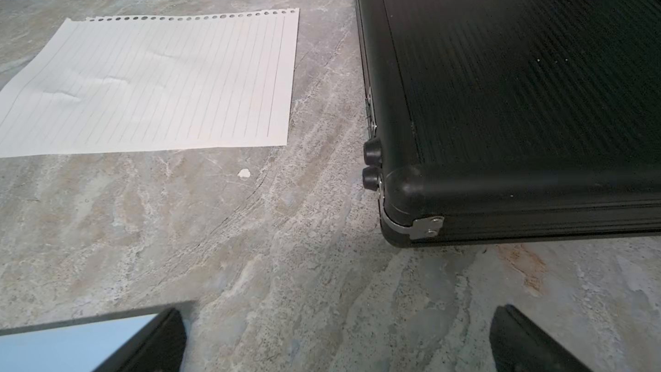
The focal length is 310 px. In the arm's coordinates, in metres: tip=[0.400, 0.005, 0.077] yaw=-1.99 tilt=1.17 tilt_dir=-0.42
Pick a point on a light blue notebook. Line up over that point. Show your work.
Light blue notebook: pixel (0, 368)
Where the gripper would land: (329, 363)
Gap right in the image: about -0.160 m
Gap up in the image: about -0.002 m
Image right, in the arm's axes = (cos(yaw), sin(yaw)) = (cos(-1.99), sin(-1.99)) = (-0.407, -0.913)
Image up, in the arm's axes = (-sin(yaw), cos(yaw)) = (0.913, -0.407)
Move = gap right * image right + gap up * image up = -0.160 * (-0.407, -0.913) + (-0.002) * (0.913, -0.407) = (0.063, 0.147) m
Goal = tip + move = (0.400, 0.005) + (0.063, 0.147) = (0.463, 0.152) m
Distance to move = sqrt(0.063^2 + 0.147^2) = 0.160 m
Already lined up (within 0.02 m)? 0.160 >= 0.02, so no
